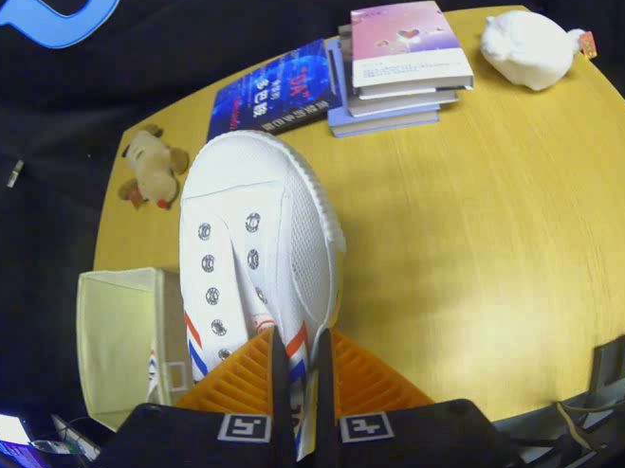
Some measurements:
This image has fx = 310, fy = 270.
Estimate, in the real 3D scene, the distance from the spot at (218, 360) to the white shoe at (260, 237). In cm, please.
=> about 7.4 centimeters
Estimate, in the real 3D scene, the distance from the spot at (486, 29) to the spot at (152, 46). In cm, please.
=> about 70.9 centimeters
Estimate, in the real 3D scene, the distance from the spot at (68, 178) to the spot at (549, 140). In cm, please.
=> about 134.7 centimeters
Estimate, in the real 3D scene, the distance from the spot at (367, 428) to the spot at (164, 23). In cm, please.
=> about 80.1 centimeters
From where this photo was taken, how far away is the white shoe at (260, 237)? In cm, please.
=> about 14.1 centimeters
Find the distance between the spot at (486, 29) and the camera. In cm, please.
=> about 31.6 centimeters
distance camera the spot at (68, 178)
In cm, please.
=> about 87.6 centimeters
